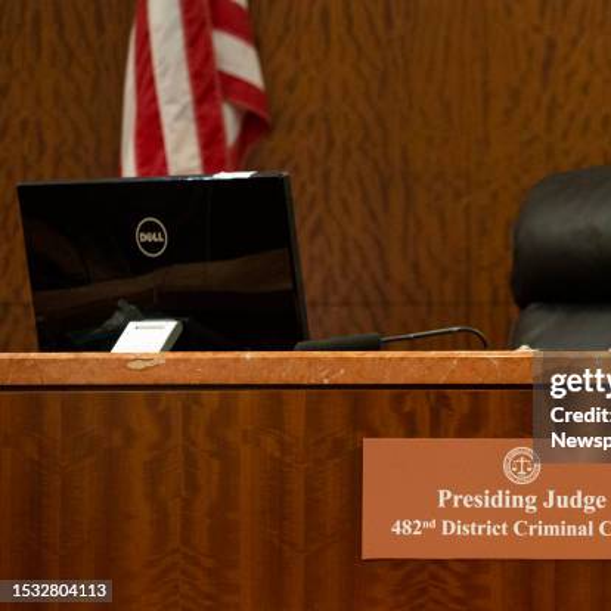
I want to know how far the brass nameplate sign is from the camera. Tell me briefly.
2.52 m.
What depth does the camera see the spot at <294, 123> at? Tell me briefly.
About 4.92 m from the camera.
please estimate depth for the black electronic monitor at pixel <166, 259>
Tell me briefly.
I'd say 3.04 m.
How far from the camera would you say the spot at <307, 133> is? Tell me briefly.
Close to 4.92 m.
Who is nearer to the camera, the spot at <71, 284> or the spot at <567, 99>? Tell me briefly.
The spot at <71, 284>, I think.
